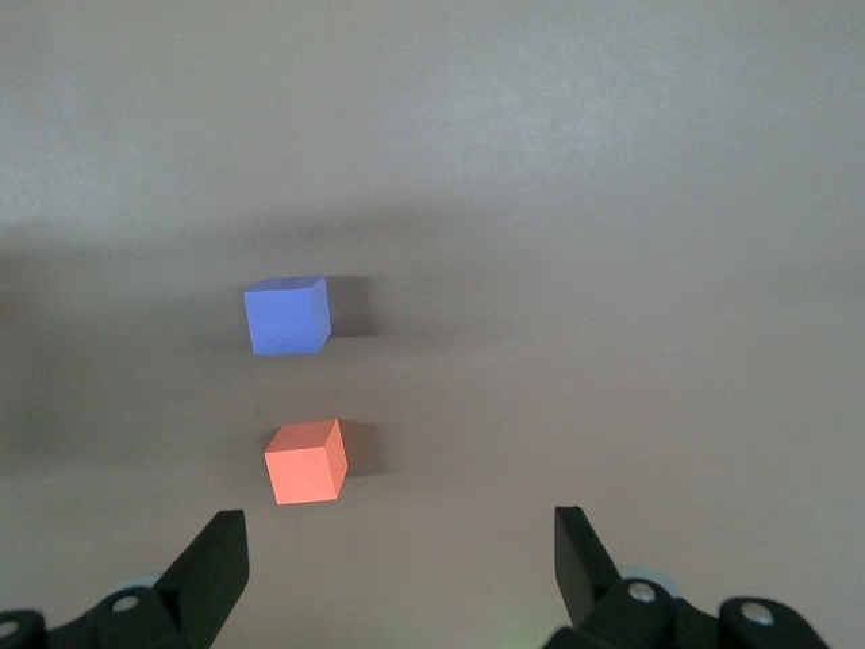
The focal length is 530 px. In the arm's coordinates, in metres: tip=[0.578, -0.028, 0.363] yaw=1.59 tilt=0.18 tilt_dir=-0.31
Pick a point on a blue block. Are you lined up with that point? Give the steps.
Blue block: at (287, 307)
Spot straight below the gripper: (443, 281)
Gap right in the picture ≈ -0.136 m
Gap up in the picture ≈ -0.010 m
Picture right, in the arm's axes = (cos(yaw), sin(yaw)) = (cos(1.59), sin(1.59)) = (-0.019, 1.000)
Picture up, in the arm's axes = (-sin(yaw), cos(yaw)) = (-1.000, -0.019)
Move = gap right * picture right + gap up * picture up = -0.136 * (-0.019, 1.000) + (-0.010) * (-1.000, -0.019) = (0.013, -0.136) m
Goal = tip + move = (0.578, -0.028) + (0.013, -0.136) = (0.591, -0.164) m
Distance to move = sqrt(0.013^2 + (-0.136)^2) = 0.137 m
Lined up (within 0.02 m)? 0.137 >= 0.02, so no
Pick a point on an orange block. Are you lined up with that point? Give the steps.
Orange block: at (304, 456)
Spot straight below the gripper: (443, 281)
Gap right in the picture ≈ -0.135 m
Gap up in the picture ≈ -0.163 m
Picture right, in the arm's axes = (cos(yaw), sin(yaw)) = (cos(1.59), sin(1.59)) = (-0.019, 1.000)
Picture up, in the arm's axes = (-sin(yaw), cos(yaw)) = (-1.000, -0.019)
Move = gap right * picture right + gap up * picture up = -0.135 * (-0.019, 1.000) + (-0.163) * (-1.000, -0.019) = (0.166, -0.132) m
Goal = tip + move = (0.578, -0.028) + (0.166, -0.132) = (0.744, -0.160) m
Distance to move = sqrt(0.166^2 + (-0.132)^2) = 0.212 m
Lined up (within 0.02 m)? 0.212 >= 0.02, so no
